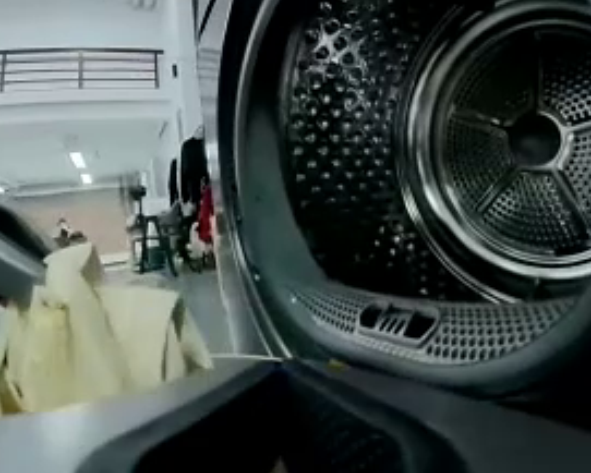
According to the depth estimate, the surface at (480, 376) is 17.7 centimeters from the camera.
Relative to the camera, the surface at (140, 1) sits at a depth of 456.1 centimeters.
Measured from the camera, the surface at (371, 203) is 66.5 centimeters away.
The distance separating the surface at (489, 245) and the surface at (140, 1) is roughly 652.2 centimeters.
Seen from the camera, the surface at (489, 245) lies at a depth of 60.1 centimeters.
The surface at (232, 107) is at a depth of 39.7 centimeters.
